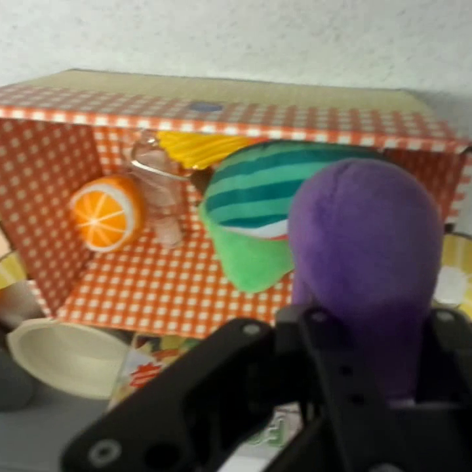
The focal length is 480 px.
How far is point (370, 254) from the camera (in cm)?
12.8
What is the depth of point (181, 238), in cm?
39.3
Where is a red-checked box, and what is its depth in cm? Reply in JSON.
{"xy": [154, 120], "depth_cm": 22.7}
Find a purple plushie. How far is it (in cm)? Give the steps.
Position in the image: (364, 242)
Edge pixels: (294, 263), (434, 290)
Size in the image = √((434 − 294)² + (290 − 263)²) = 143 px
True size ≈ 3.9 cm
Depth = focal length × true size ÷ size in the image = 480 × 3.9 ÷ 143 = 13.1 cm
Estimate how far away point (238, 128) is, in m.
0.22
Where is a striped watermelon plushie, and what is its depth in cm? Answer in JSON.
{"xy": [262, 190], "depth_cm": 23.2}
